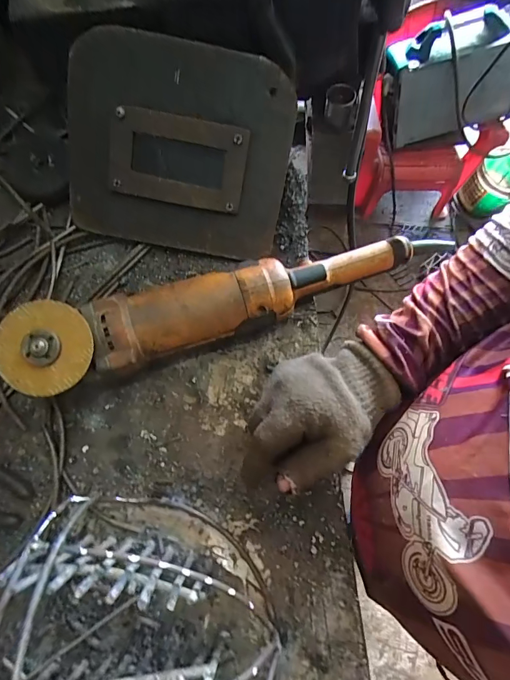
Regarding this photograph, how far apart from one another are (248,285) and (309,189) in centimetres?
123.6

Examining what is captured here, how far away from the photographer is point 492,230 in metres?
0.32

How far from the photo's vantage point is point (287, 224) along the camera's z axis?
16.60 inches

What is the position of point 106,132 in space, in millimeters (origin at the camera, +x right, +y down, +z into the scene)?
(-145, -202, 374)

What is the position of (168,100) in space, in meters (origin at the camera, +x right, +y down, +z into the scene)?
(-0.082, -0.227, 0.363)

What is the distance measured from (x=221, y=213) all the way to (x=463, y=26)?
1046 millimetres

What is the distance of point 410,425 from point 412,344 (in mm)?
69

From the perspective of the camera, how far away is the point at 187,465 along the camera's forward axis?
368mm

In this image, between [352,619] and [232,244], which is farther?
[232,244]

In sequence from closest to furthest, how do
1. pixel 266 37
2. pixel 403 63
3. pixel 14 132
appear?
pixel 266 37 → pixel 14 132 → pixel 403 63

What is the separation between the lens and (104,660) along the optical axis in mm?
318

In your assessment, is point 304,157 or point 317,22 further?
point 304,157

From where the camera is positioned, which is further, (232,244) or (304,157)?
(304,157)

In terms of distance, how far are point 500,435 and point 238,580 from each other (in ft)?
0.81

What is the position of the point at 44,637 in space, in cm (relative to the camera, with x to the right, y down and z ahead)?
(-18.0, 25.4, 32.6)

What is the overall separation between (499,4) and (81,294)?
1256 millimetres

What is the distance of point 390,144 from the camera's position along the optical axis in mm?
1216

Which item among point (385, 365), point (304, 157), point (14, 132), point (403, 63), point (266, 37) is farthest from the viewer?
point (304, 157)

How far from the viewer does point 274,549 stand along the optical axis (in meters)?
0.34

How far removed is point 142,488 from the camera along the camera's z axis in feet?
1.19

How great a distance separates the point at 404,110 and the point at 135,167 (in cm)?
106.2

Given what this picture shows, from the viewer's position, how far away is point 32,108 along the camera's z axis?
451 millimetres

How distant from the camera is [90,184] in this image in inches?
15.41
